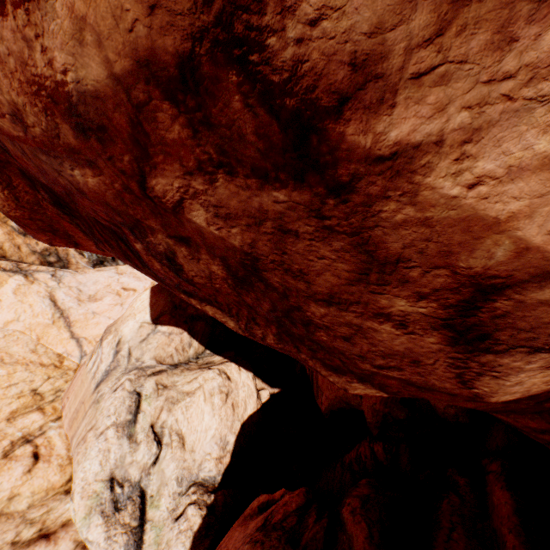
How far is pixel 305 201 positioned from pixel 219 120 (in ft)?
1.92

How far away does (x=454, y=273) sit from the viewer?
1461mm

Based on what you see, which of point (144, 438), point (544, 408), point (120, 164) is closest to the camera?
point (120, 164)

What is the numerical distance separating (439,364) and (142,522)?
32.4 feet

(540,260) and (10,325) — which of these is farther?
(10,325)

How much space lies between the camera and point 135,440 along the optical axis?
867 cm

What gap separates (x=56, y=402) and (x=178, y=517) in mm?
8033

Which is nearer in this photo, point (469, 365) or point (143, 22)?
point (143, 22)

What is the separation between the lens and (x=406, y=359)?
2.28 meters

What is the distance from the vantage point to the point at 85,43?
47.8 inches

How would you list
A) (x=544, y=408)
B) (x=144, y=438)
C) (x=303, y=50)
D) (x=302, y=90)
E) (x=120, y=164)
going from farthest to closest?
(x=144, y=438) → (x=544, y=408) → (x=120, y=164) → (x=302, y=90) → (x=303, y=50)

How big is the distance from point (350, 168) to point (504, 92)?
1.85 ft

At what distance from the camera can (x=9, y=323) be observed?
1352 cm

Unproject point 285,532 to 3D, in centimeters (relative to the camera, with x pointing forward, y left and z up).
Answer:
(562, -22, -526)

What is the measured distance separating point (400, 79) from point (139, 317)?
11984 mm

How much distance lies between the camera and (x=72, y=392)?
36.0 feet

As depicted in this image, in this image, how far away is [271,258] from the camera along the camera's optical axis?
6.61 feet

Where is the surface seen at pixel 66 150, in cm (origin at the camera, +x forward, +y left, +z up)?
(187, 141, 84)

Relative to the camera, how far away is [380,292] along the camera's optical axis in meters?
1.78

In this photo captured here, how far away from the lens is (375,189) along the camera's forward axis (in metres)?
1.28

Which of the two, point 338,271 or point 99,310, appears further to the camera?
point 99,310

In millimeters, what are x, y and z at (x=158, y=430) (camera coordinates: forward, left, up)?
(9266, 3923, -5226)

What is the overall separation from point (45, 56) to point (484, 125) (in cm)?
198
